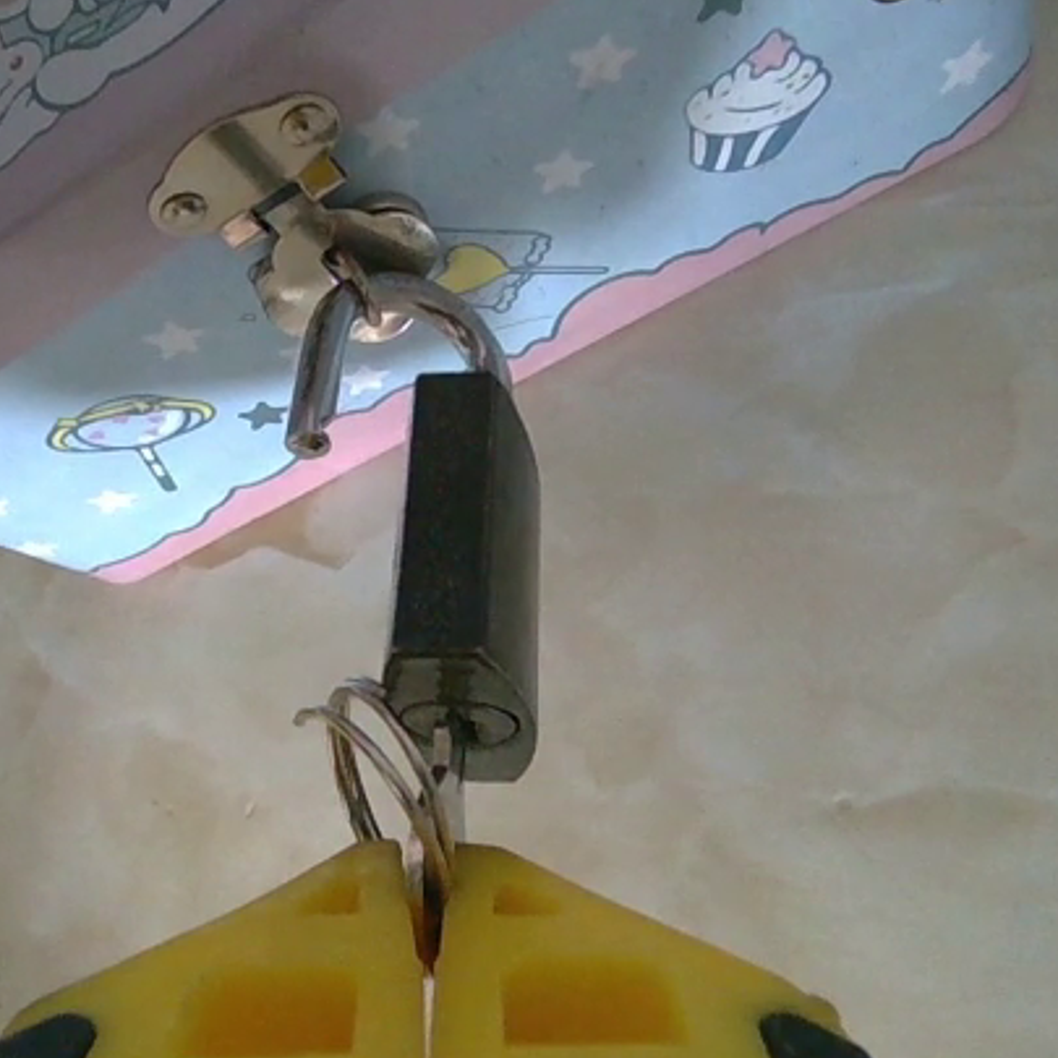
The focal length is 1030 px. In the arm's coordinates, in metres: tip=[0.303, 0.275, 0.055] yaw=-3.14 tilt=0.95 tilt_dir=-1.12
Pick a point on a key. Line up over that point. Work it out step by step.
Key: at (445, 818)
Going straight down, the gripper lands at: (599, 908)
Offset right in the picture ≈ 0.005 m, ignoring height (the point only appears left of the landing spot because of the viewpoint)
Offset up in the picture ≈ 0.007 m
Picture right, in the arm's axes = (cos(yaw), sin(yaw)) = (cos(-3.14), sin(-3.14)) = (-1.000, -0.002)
Picture up, in the arm's axes = (-sin(yaw), cos(yaw)) = (0.002, -1.000)
Move = offset right × picture right + offset up × picture up = 0.005 × (-1.000, -0.002) + 0.007 × (0.002, -1.000) = (-0.005, -0.007) m
New position = tip + move = (0.303, 0.275) + (-0.005, -0.007) = (0.298, 0.268) m
Distance to move = √((-0.005)² + (-0.007)²) = 0.009 m
Lined up before the move (within 0.02 m)? 0.009 < 0.02, so yes
